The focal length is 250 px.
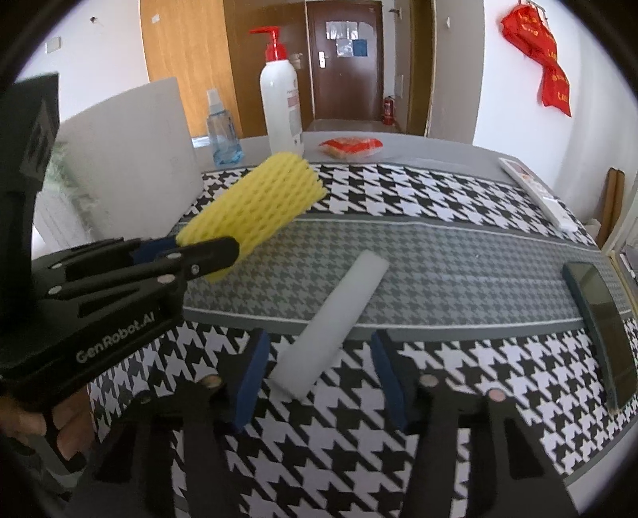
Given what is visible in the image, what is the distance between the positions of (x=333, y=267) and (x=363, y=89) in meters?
3.75

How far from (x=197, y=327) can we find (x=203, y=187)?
20.4 centimetres

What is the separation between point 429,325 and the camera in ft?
0.46

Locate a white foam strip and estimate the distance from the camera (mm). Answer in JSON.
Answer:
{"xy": [335, 327], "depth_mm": 136}

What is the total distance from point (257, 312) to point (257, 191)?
0.264 ft

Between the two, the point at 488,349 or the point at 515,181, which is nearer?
the point at 488,349

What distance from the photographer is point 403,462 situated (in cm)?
8.8

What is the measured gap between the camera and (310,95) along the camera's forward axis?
2.83 metres

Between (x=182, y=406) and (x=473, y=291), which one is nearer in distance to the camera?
(x=182, y=406)

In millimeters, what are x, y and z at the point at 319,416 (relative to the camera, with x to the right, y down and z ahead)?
(0, 75, 110)

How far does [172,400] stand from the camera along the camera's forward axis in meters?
0.06

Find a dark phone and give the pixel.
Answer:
(602, 319)

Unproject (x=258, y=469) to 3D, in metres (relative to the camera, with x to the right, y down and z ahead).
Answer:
(-0.031, 0.100, 0.090)

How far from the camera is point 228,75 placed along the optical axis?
0.93 m

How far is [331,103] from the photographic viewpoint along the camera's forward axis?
9.836ft

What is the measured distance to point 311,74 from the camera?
267.7cm

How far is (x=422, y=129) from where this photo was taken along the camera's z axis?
2.18m

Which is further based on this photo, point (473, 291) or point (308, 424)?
point (473, 291)

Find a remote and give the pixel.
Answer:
[538, 195]

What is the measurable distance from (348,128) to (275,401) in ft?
11.04
